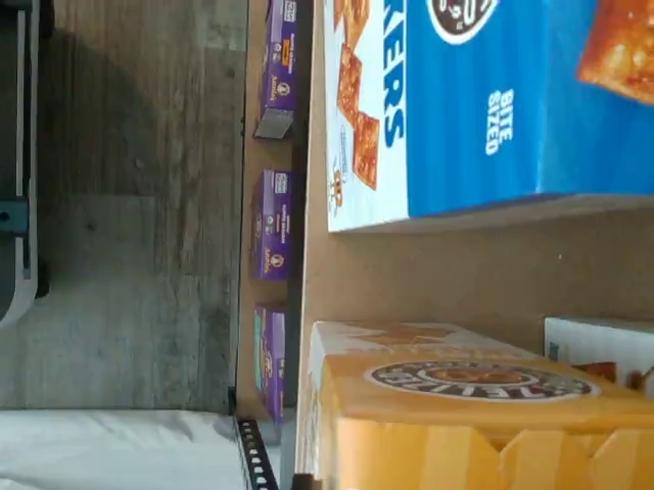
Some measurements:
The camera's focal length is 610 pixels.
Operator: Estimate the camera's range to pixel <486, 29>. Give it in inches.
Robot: around 5.6 inches
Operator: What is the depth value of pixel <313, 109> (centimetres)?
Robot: around 32.8 centimetres
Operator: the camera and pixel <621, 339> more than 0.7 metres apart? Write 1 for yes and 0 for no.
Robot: 0
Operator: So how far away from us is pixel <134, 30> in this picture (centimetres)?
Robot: around 100.1 centimetres
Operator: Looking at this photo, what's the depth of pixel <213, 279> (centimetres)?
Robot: around 102.3 centimetres
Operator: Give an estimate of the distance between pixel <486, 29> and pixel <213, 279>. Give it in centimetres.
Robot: around 91.6 centimetres
